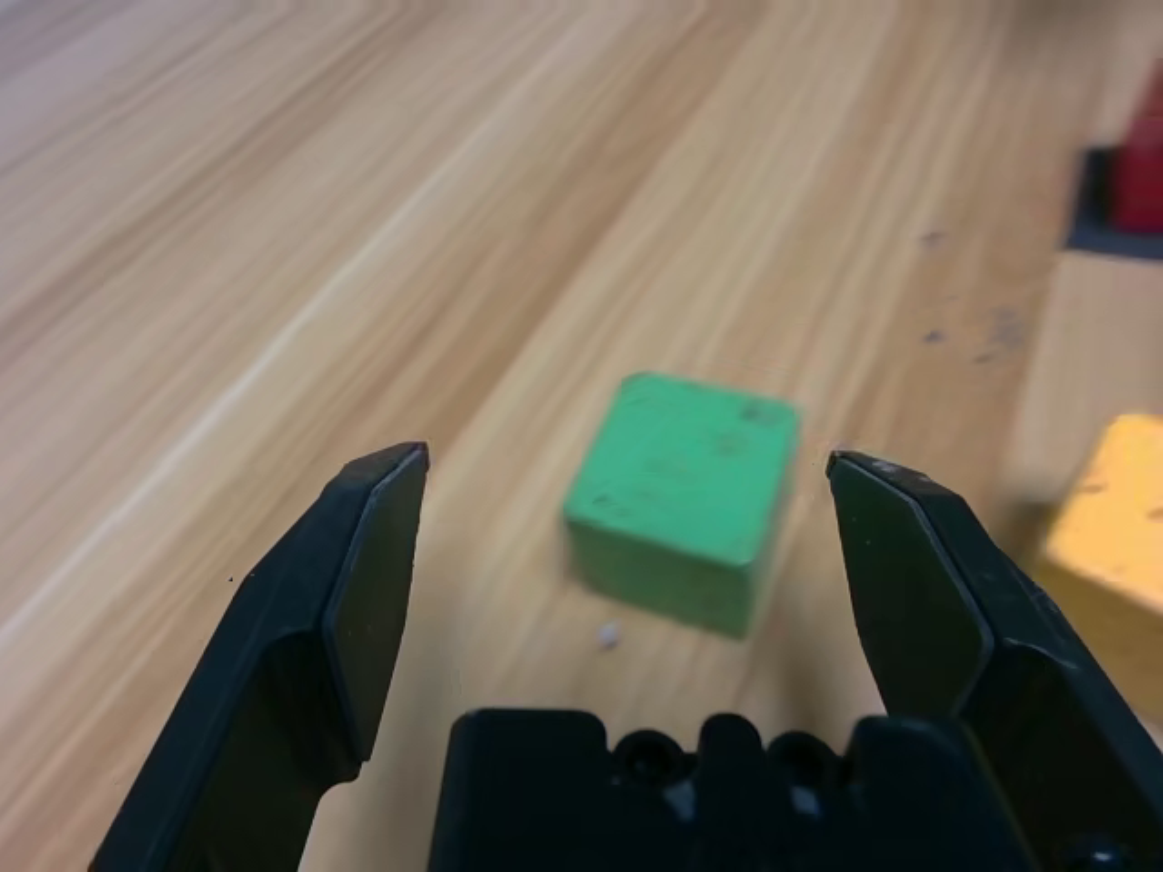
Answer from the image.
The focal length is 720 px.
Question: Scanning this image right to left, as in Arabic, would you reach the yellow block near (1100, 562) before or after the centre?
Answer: before

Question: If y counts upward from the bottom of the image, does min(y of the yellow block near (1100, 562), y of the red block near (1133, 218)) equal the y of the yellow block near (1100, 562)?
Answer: yes

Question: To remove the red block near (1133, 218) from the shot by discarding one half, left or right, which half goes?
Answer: right

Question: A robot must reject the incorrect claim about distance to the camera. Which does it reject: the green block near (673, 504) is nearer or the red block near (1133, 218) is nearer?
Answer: the red block is nearer

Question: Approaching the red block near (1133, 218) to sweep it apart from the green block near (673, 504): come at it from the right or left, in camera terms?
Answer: left

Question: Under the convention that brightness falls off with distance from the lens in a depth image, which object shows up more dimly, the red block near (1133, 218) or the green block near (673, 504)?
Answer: the red block

